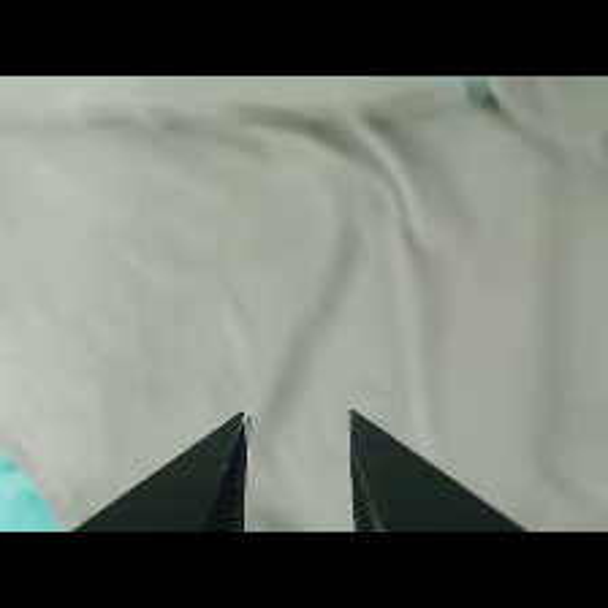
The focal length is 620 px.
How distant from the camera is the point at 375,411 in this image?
394 mm

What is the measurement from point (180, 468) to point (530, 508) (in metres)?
0.30

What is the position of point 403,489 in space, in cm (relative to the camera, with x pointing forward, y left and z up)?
(11.8, -2.6, -2.9)

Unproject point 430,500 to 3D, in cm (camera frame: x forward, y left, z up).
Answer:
(11.2, -3.0, -2.9)

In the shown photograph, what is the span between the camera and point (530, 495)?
0.36 metres

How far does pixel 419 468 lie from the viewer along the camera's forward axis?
0.13 metres

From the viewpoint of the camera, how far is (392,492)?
118mm

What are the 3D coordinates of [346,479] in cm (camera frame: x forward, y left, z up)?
(40.8, -5.4, -9.3)

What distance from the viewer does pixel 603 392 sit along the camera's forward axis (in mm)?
337

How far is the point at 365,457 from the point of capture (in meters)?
0.14

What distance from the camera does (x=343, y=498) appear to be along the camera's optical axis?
410 mm

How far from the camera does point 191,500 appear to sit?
116 millimetres

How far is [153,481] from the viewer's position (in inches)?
4.86

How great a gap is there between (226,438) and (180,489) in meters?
0.03
